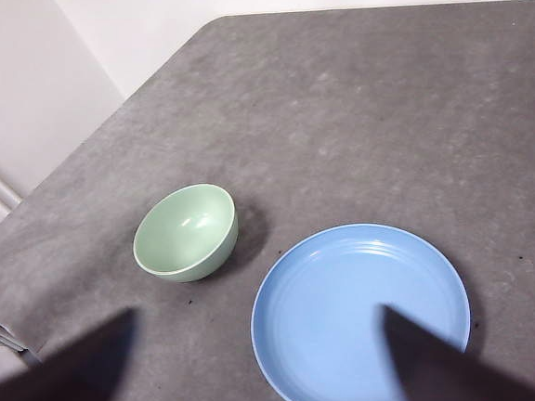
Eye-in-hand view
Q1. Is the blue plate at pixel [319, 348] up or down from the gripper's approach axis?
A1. down

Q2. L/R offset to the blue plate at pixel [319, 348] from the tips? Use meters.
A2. 0.058 meters right

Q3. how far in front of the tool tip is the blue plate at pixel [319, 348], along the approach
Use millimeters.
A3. 222 millimeters

